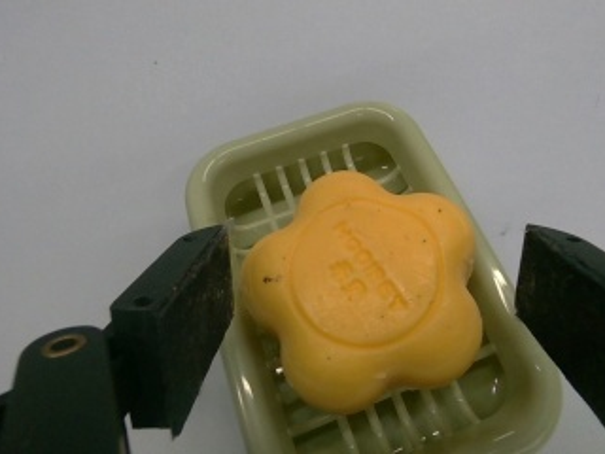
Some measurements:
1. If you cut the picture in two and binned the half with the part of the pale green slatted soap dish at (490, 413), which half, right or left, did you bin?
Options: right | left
right
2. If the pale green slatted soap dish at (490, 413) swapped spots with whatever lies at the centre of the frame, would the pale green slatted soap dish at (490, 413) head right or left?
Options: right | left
left
